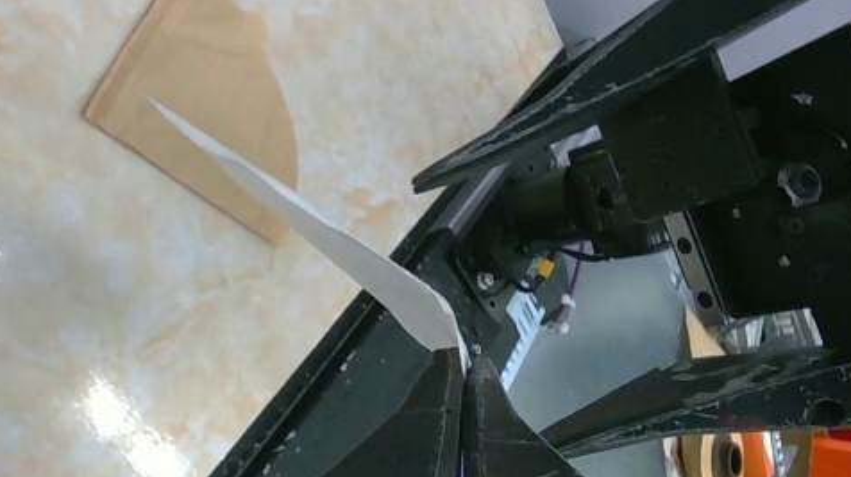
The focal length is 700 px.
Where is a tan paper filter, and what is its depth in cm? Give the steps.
Position in the image: (193, 58)
Endpoints: (131, 36), (295, 145)
Size in the image = sqrt((295 - 131)^2 + (145 - 36)^2) = 197 px
Actual size: about 10.1 cm
Depth = focal length * actual size / size in the image = 700 * 10.1 / 197 = 35.9 cm
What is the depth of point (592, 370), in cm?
65.9
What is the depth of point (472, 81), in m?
0.579
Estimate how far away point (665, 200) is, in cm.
22.4
